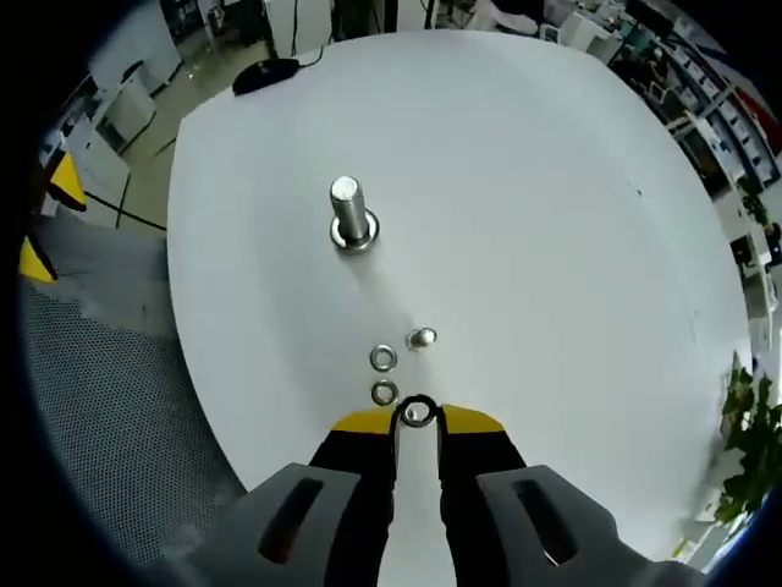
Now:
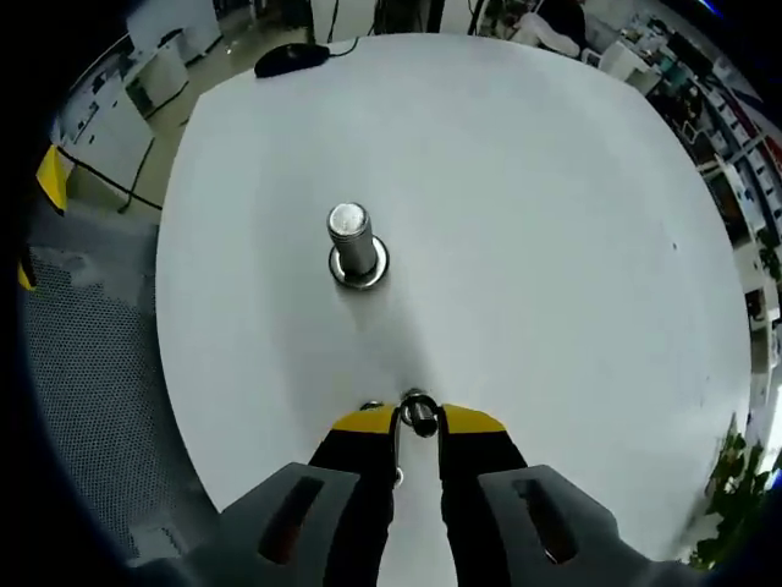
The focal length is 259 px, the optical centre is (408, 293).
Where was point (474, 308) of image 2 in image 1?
[454, 256]
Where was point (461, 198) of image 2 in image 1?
[430, 172]
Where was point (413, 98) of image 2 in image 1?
[380, 95]
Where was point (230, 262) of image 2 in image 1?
[241, 251]
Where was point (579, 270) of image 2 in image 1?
[543, 218]
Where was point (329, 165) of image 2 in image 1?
[316, 161]
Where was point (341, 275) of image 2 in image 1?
[341, 241]
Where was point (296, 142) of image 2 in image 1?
[284, 146]
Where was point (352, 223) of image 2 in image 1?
[350, 189]
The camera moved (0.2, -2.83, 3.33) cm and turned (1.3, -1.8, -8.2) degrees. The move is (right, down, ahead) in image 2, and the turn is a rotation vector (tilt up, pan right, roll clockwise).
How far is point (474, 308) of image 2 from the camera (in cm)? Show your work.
In image 1: (454, 256)
Lens distortion: small
With the camera's turn undone = (454, 256) rotated by (-1.3, 1.8, 8.2) degrees = (467, 269)
Parallax in y = 269 - 308 = -39 px
Pixels from centre = 269 - 293 = -24 px
Depth = (focal length × move down - pixels from centre × move ahead) / parallax = (259 × (-2.83) - (-24) × 3.33) / (-39) = (-732.97 - (-79.92)) / (-39) = -653.05 / (-39) = 16.7 cm
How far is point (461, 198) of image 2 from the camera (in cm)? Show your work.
In image 1: (430, 172)
Lens distortion: too large to triangulate
Depth ≈ 18.6 cm
